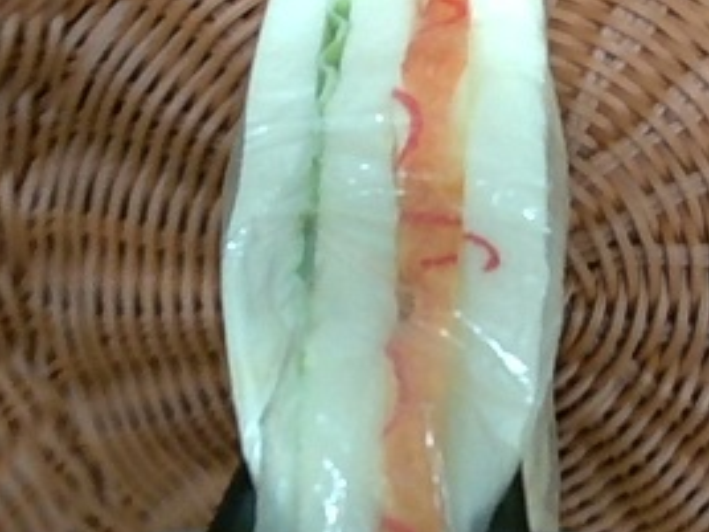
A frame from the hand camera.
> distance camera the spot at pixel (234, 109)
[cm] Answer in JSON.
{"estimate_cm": 23.6}
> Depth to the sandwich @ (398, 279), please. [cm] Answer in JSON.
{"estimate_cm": 15.2}
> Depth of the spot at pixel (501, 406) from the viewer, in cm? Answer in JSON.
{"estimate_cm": 14.5}
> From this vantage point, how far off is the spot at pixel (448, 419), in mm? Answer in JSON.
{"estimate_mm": 144}
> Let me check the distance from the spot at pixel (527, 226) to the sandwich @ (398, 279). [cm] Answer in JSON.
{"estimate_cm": 2.1}
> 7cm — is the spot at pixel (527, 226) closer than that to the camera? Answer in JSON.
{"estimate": false}
